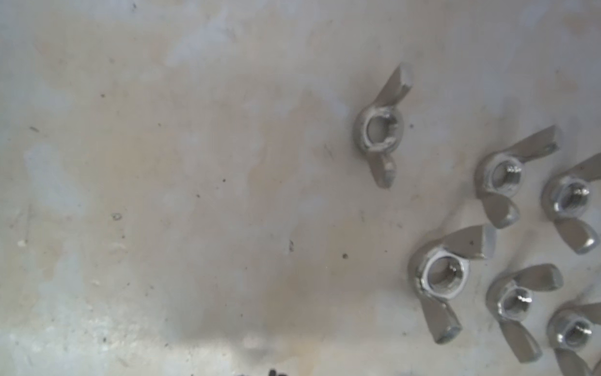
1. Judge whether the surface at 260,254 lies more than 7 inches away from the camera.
No.
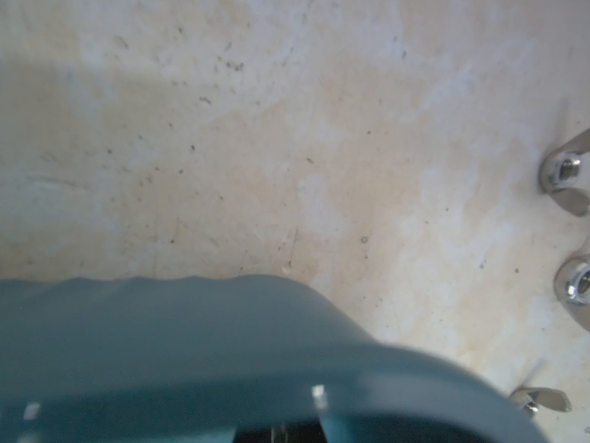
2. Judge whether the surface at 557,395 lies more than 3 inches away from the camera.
Yes.
